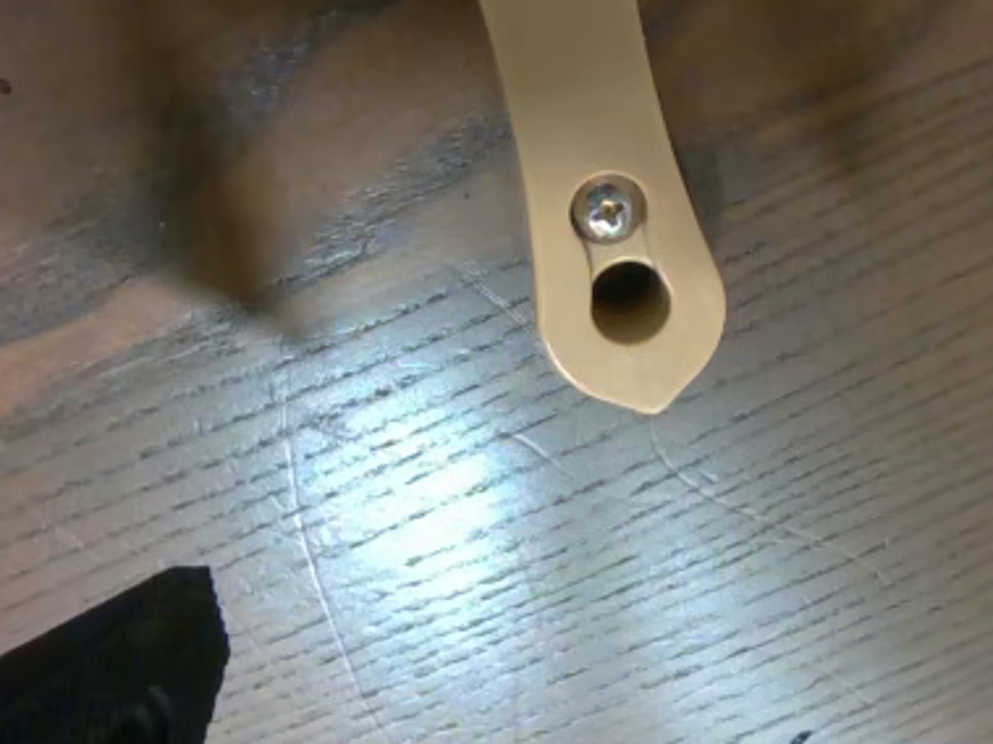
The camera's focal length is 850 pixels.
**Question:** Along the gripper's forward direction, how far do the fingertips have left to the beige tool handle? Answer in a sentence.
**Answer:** The approach-axis offset between the TCP and the beige tool handle is 33 mm.

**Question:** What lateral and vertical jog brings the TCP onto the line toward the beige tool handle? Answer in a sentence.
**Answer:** Lining the jaws up with the beige tool handle requires a translation of 1 mm to the right and 26 mm up.

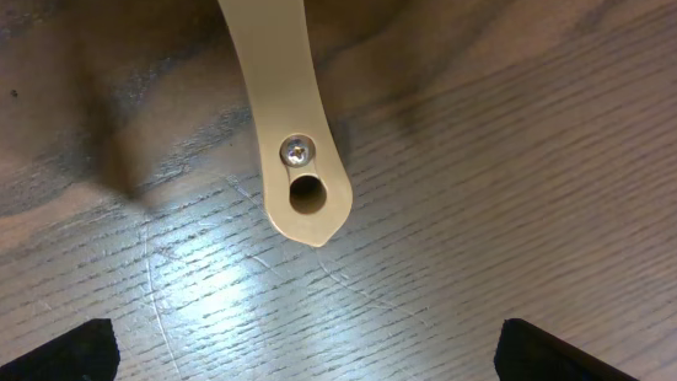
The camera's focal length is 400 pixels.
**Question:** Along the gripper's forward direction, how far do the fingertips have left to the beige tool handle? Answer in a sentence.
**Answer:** The approach-axis offset between the TCP and the beige tool handle is 33 mm.

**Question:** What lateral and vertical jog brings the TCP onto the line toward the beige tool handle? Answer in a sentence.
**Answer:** Lining the jaws up with the beige tool handle requires a translation of 1 mm to the right and 26 mm up.

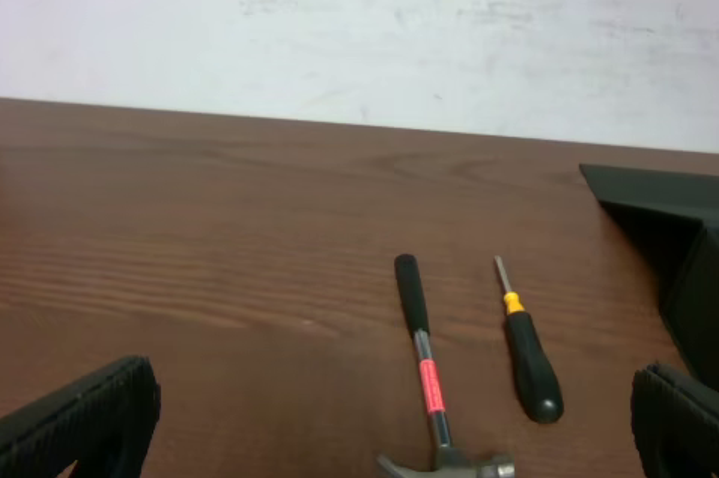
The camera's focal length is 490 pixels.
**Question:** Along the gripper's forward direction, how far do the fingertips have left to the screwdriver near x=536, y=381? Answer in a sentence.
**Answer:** The approach-axis offset between the TCP and the screwdriver is 138 mm.

